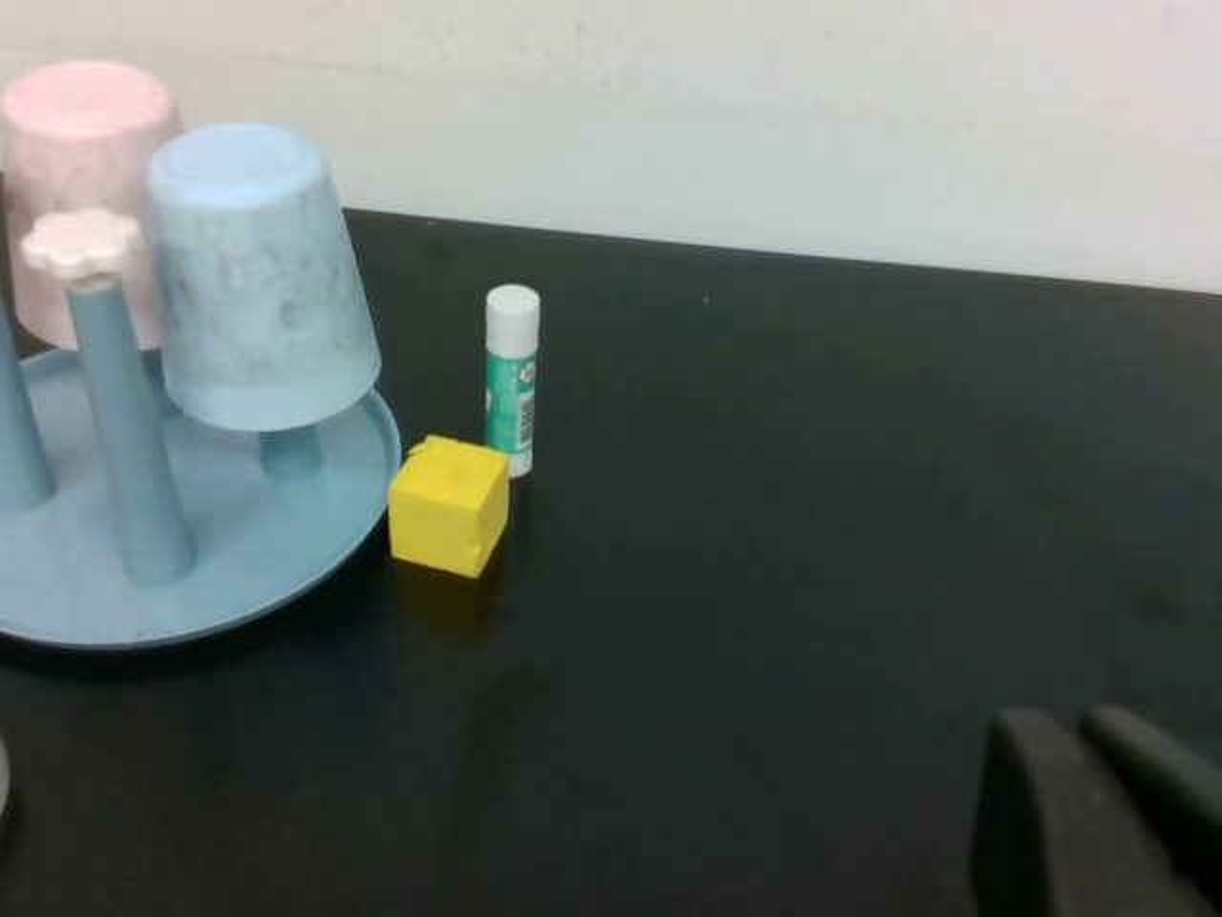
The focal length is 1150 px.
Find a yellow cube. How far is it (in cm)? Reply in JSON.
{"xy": [451, 486], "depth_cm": 35.0}
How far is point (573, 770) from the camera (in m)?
0.312
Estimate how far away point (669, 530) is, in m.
0.386
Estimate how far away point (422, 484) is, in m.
0.350
